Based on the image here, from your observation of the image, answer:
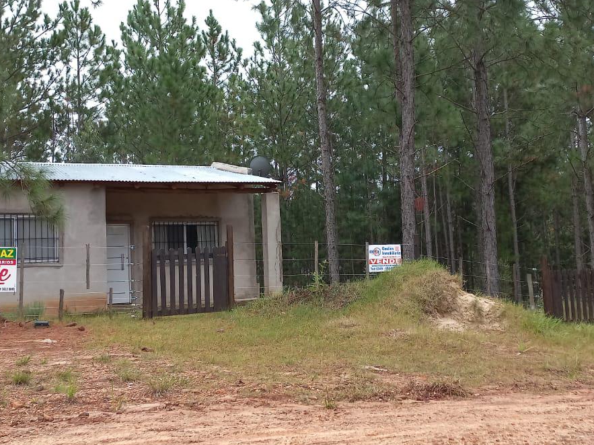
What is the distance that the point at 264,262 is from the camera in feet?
54.7

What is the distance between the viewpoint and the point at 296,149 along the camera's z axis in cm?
2495

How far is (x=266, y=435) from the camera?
16.1 ft

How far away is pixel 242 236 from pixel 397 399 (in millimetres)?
12230

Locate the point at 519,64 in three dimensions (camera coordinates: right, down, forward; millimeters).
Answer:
(5024, -3561, 15677)

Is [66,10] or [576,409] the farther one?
[66,10]

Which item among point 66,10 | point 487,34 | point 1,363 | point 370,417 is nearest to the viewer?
point 370,417

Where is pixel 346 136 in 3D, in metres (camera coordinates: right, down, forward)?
(1.84, -3.21, 26.05)

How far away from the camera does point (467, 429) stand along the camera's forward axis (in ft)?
16.8

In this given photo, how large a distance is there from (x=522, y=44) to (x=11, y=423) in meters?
12.7

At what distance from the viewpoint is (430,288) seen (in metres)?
11.3

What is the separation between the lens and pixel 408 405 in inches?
237

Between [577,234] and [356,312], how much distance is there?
15.3 meters

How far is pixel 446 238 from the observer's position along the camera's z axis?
26.2 meters

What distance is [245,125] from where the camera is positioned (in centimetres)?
2500

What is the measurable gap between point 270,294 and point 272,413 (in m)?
9.87

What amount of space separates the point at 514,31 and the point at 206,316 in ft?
27.4

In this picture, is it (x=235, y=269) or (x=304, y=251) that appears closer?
(x=235, y=269)

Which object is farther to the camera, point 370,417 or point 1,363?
point 1,363

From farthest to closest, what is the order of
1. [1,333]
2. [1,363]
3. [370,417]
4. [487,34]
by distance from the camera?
[487,34] > [1,333] > [1,363] > [370,417]

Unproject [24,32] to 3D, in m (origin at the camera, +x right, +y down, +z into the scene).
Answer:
(-8.68, -6.06, 22.11)

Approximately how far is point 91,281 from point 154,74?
8.52 m

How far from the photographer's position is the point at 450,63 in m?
17.6
